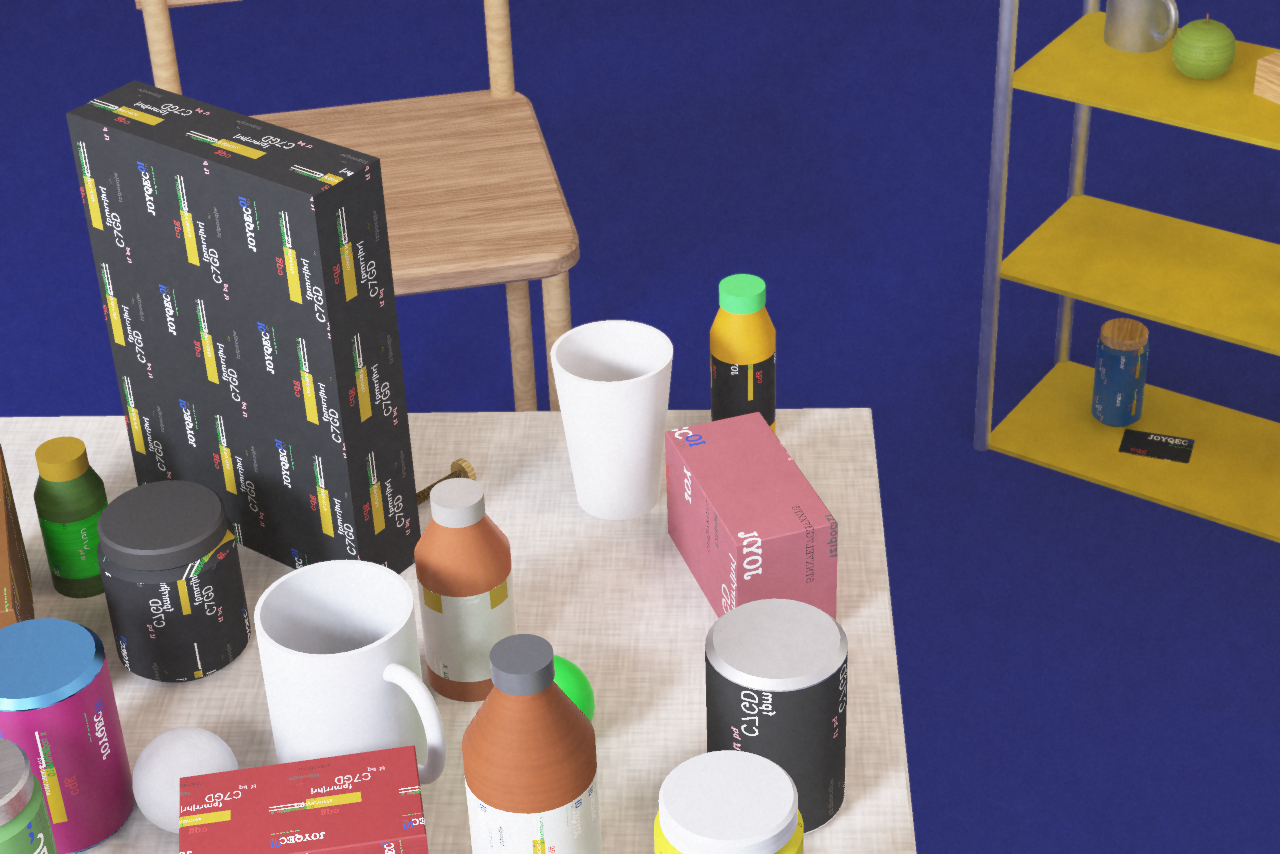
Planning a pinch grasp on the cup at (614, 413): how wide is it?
0.2 feet
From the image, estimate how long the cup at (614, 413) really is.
0.4 feet
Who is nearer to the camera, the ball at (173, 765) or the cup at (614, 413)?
The ball
